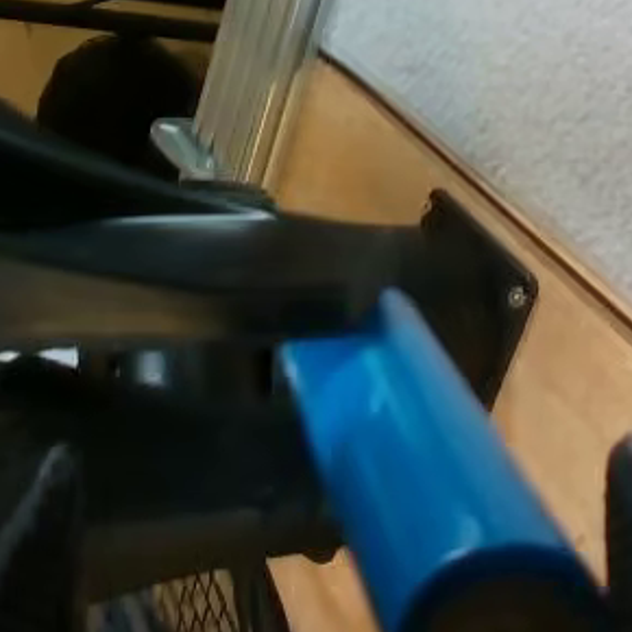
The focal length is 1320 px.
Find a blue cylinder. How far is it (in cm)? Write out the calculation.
Pixel: (467, 567)
Edge pixels: (349, 548), (510, 462)
Span in the image = √((510 - 349)² + (548 - 462)²) = 183 px
True span ≈ 1.6 cm
Distance = focal length · true span / span in the image = 1320 · 1.6 / 183 = 11.5 cm
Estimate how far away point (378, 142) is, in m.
0.621
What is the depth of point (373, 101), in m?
0.625
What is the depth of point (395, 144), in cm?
60.7
